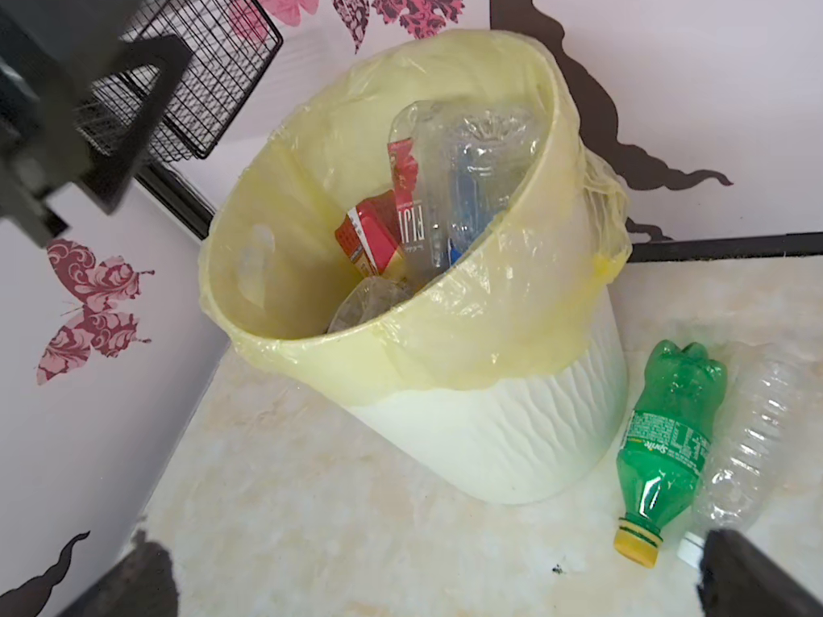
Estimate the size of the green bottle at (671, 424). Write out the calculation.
Actual span ~ 16.3 cm
Opposite edges: (630, 559), (697, 342)
Span in the image = sqrt((697 - 630)**2 + (559 - 342)**2) = 227 px
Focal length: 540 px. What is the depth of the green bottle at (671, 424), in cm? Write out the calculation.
Distance from the camera = focal length * actual span / span in the image = 540 * 16.3 / 227 = 38.8 cm
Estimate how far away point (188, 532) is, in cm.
63.5
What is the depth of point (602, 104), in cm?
51.8
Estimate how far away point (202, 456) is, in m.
0.70
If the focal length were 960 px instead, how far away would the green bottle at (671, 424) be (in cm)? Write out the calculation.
Distance from the camera = focal length * actual span / span in the image = 960 * 16.3 / 227 = 68.9 cm
